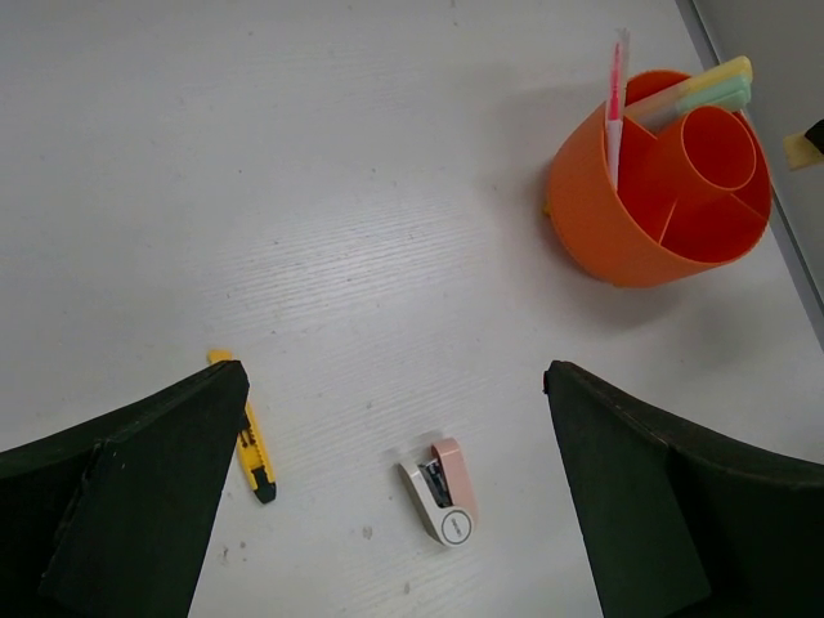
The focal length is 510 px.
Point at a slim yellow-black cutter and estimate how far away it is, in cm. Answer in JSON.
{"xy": [259, 470], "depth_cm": 31.4}
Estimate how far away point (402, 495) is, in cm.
34.6
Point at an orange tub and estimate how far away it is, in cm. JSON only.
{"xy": [688, 211], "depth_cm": 35.5}
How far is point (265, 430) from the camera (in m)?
0.33
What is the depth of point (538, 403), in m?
0.39
